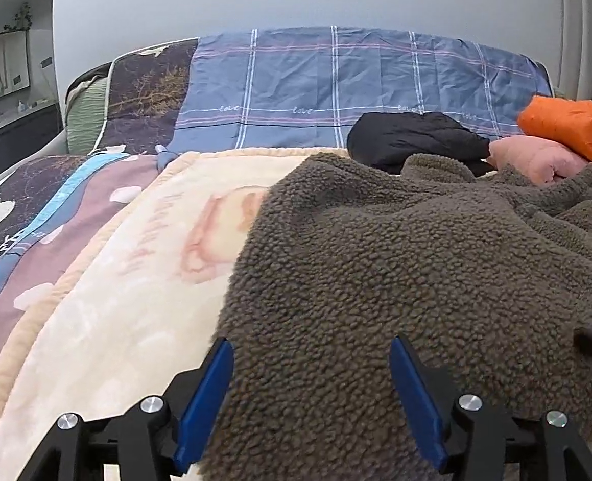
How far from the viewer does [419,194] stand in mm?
262

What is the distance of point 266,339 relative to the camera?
0.147 metres

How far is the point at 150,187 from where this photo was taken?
58.8 cm

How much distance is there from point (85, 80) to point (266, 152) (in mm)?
1139

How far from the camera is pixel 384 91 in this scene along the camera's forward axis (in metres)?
1.008

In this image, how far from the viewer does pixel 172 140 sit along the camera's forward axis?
1002 mm

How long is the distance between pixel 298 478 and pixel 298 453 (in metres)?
0.011

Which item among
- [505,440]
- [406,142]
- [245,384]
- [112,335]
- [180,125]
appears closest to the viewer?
[505,440]

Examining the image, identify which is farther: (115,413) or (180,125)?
(180,125)

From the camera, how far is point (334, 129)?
3.229ft

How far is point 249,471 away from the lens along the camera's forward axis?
0.103 m

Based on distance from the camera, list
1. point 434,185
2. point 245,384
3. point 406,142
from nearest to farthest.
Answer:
point 245,384 → point 434,185 → point 406,142

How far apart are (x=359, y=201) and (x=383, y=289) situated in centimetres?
11.8

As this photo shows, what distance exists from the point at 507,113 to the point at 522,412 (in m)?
1.292

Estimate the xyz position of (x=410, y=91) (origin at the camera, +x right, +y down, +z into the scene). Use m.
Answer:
(0.404, -0.550, 1.003)

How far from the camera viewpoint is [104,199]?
0.562 metres

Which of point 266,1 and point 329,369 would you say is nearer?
point 329,369

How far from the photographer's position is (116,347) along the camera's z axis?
0.223 m

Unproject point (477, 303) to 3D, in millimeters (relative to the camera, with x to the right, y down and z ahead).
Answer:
(91, 30, 137)

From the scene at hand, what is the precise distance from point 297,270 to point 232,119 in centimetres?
92.8

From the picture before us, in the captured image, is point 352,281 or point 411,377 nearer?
point 411,377

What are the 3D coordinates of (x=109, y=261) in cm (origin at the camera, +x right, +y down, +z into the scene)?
(-23.7, 2.2, 34.9)

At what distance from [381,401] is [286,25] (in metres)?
1.351
